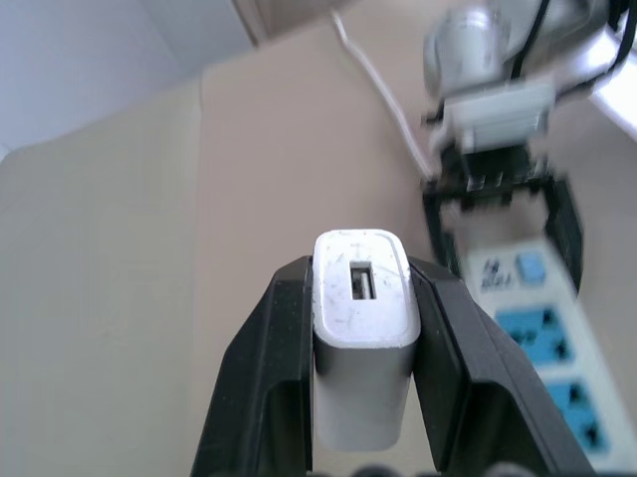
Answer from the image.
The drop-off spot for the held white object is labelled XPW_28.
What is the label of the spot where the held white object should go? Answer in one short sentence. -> It should go to the spot labelled XPW_28.
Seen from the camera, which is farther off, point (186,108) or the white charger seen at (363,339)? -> Point (186,108)
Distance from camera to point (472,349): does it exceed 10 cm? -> No
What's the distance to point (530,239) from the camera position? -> 27.9 cm
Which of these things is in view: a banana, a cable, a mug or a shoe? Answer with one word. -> Cable
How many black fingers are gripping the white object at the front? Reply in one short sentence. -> Two black fingers are gripping it.
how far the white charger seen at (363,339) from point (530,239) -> 25.0 cm
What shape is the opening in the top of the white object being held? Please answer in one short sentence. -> The opening is rectangular.
